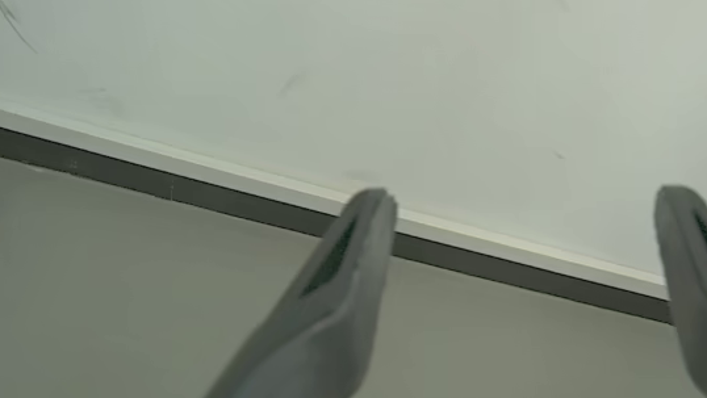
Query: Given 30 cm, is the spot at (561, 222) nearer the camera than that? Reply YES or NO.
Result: NO
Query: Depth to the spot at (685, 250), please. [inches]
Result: The depth is 3.3 in.
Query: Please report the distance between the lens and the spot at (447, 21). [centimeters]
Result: That's 58.3 cm.
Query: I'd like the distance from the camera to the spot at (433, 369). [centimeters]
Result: It's 67.9 cm away.
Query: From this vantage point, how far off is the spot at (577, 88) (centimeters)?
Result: 59.6 cm.
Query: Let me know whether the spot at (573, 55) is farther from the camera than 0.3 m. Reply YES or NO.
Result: YES
